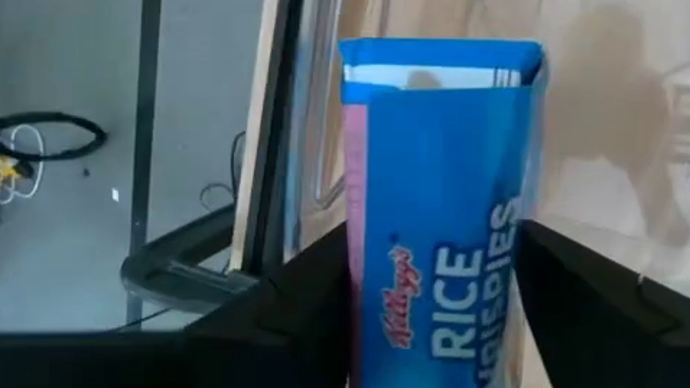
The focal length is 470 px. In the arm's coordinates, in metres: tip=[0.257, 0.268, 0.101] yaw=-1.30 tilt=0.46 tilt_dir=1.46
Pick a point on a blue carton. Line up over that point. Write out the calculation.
Blue carton: pixel (439, 208)
Where the gripper would land: (442, 244)
Error right in the picture ~ 0.012 m
Error up in the picture ~ 0.020 m
Picture right, in the arm's axes = (cos(yaw), sin(yaw)) = (cos(-1.30), sin(-1.30)) = (0.267, -0.964)
Picture up, in the arm's axes = (-sin(yaw), cos(yaw)) = (0.964, 0.267)
Move = error right * picture right + error up * picture up = 0.012 * (0.267, -0.964) + 0.020 * (0.964, 0.267) = (0.022, -0.006) m
Target = tip + move = (0.257, 0.268) + (0.022, -0.006) = (0.279, 0.262) m
Distance to move = sqrt(0.022**2 + (-0.006)**2) = 0.023 m
Lined up before the move (within 0.02 m)? 0.023 >= 0.02, so no
